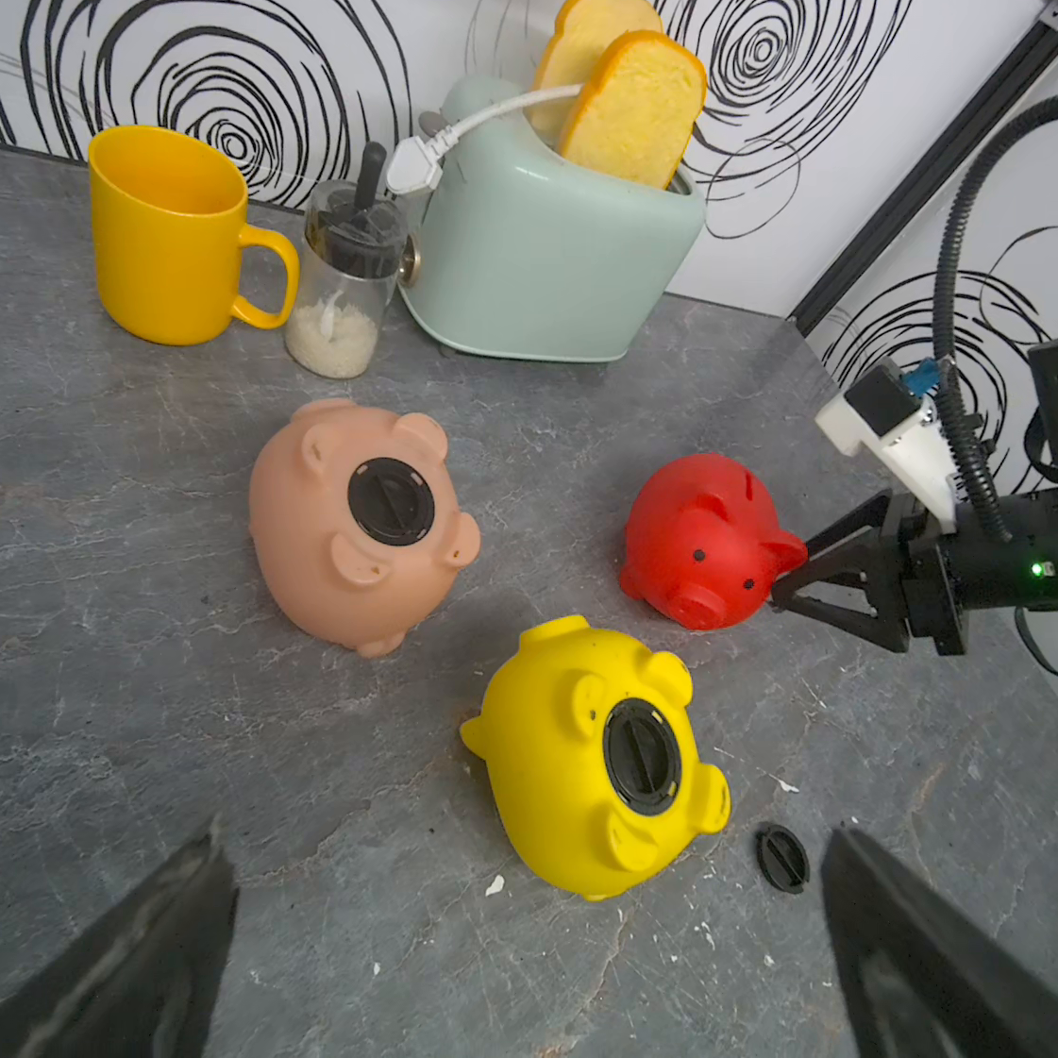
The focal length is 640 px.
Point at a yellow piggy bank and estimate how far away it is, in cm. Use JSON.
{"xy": [609, 792], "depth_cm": 26.6}
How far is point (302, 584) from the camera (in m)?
0.290
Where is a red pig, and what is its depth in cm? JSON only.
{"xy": [710, 548], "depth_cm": 41.5}
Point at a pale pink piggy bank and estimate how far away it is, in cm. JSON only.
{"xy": [363, 532], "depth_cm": 28.9}
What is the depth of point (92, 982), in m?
0.066
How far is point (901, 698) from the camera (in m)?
0.528
